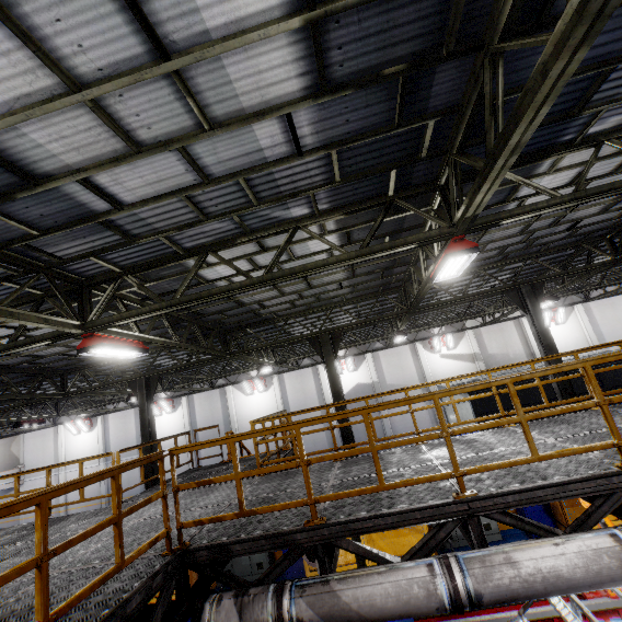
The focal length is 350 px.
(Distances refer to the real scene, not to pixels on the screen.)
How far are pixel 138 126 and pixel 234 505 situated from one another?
6420 mm

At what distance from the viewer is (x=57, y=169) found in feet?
14.1

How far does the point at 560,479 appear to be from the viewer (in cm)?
453

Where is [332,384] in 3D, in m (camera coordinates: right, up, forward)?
(0.79, -2.78, 13.43)

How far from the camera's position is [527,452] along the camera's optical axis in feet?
19.4

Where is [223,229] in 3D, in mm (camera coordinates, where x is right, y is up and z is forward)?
(-1677, 1575, 6636)

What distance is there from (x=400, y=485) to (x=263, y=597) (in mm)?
2130

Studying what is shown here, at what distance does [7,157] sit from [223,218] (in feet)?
9.66

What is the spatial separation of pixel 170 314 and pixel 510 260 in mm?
12419

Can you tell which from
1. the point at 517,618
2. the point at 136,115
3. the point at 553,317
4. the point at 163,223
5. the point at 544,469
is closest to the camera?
the point at 136,115

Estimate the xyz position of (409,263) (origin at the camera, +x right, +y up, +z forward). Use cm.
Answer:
(311, 154, 1115)

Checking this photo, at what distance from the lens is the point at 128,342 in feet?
27.0

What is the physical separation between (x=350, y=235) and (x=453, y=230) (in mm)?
2543

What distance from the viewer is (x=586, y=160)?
23.4 feet

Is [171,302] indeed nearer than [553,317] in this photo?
Yes

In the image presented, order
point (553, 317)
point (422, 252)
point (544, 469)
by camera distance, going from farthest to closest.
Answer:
1. point (553, 317)
2. point (422, 252)
3. point (544, 469)

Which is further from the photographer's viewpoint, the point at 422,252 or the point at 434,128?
the point at 422,252

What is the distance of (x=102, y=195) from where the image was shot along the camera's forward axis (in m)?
4.83

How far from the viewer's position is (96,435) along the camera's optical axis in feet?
101

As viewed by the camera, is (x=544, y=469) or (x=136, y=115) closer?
(x=136, y=115)

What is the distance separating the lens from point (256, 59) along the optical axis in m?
3.46

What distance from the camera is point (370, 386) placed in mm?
28060

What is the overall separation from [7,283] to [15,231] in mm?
1997
